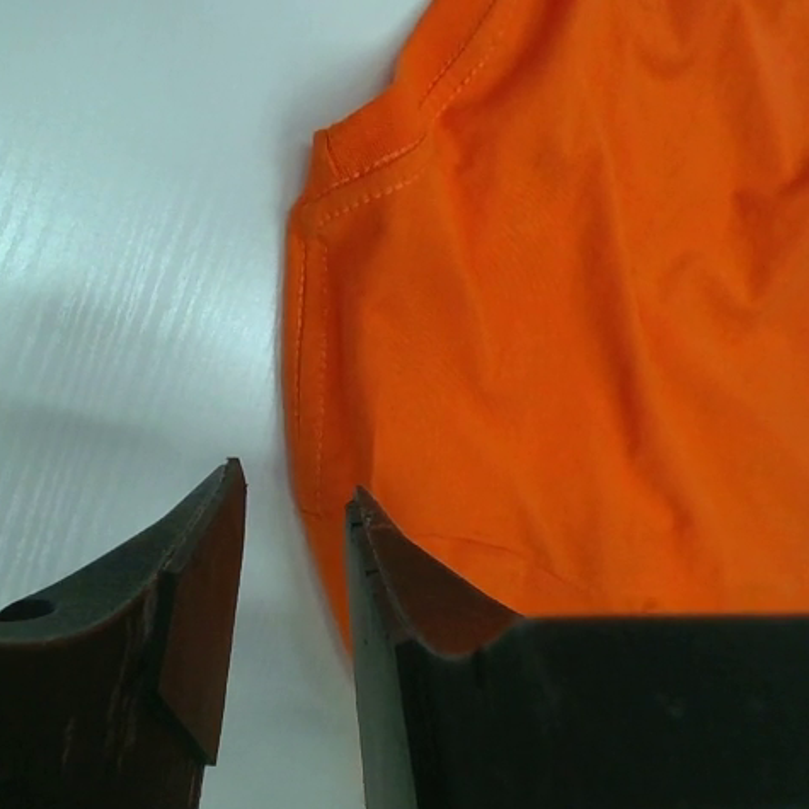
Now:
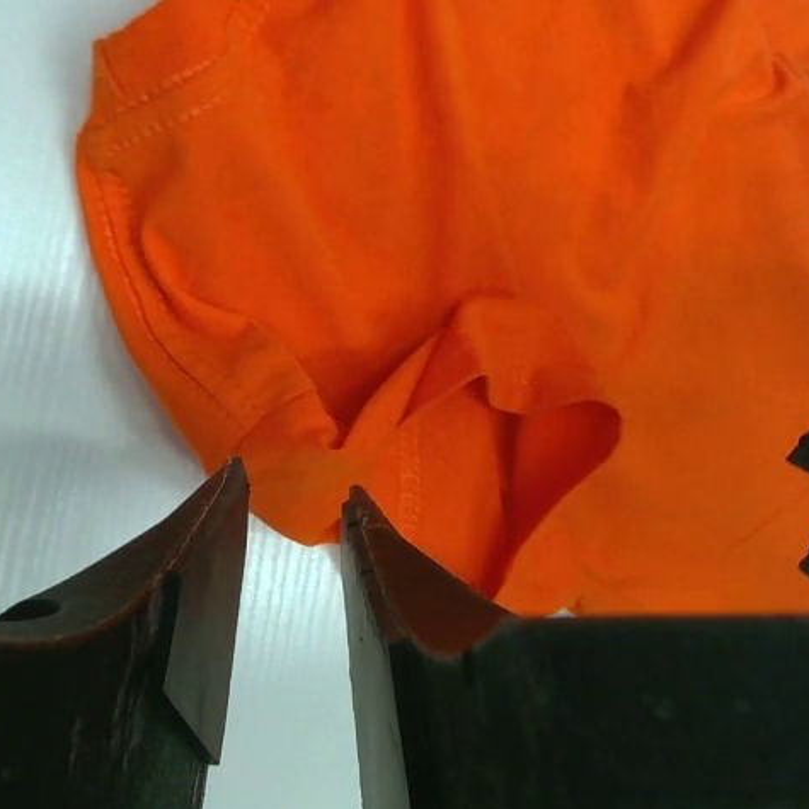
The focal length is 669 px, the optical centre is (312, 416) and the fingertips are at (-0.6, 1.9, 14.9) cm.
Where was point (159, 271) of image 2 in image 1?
[334, 327]
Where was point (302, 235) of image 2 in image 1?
[462, 304]
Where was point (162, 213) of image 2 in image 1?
[353, 277]
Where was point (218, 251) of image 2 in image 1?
[391, 313]
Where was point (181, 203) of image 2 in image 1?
[371, 266]
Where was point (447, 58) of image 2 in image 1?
[602, 156]
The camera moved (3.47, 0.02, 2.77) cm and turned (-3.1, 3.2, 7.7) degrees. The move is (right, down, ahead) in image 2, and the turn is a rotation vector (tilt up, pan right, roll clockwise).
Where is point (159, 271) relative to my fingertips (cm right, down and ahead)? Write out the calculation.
Same point in image 1: (334, 327)
Lens distortion: small
Without the rotation = (334, 327) rotated by (3.1, -3.2, -7.7) degrees = (282, 290)
Parallax in x = 282 - 159 = 123 px
Pixels from centre = 282 - 312 = -30 px
Depth = (focal length · move right - pixels from centre · move ahead) / parallax = (669 · 3.47 - (-30) · 2.77) / 123 = (2321.43 - (-83.1)) / 123 = 2404.53 / 123 = 19.5 cm
Right of the camera = (x - centre x) · depth / focal length = (159 - 312) · 19.5 / 669 = -4.5 cm
Down from the camera = (y - centre y) · depth / focal length = (271 - 416) · 19.5 / 669 = -4.2 cm
Offset = (right, down, depth) - fingertips = (-4.5, -4.2, 19.5) - (-0.6, 1.9, 14.9) = (-3.9, -6.1, 4.6) cm
Is that point where the fingertips would close? no
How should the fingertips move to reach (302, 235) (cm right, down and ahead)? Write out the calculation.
Same point in image 1: (462, 304)
Lens distortion: small
Without the rotation = (462, 304) rotated by (3.1, -3.2, -7.7) degrees = (406, 251)
Parallax in x = 406 - 302 = 104 px
Pixels from centre = 406 - 312 = 94 px
Depth = (focal length · move right - pixels from centre · move ahead) / parallax = (669 · 3.47 - 94 · 2.77) / 104 = (2321.43 - 260.38) / 104 = 2061.05 / 104 = 19.8 cm
Right of the camera = (x - centre x) · depth / focal length = (302 - 312) · 19.8 / 669 = -0.3 cm
Down from the camera = (y - centre y) · depth / focal length = (235 - 416) · 19.8 / 669 = -5.4 cm
Offset = (right, down, depth) - fingertips = (-0.3, -5.4, 19.8) - (-0.6, 1.9, 14.9) = (0.3, -7.3, 4.9) cm
Is that point where the fingertips would close? no
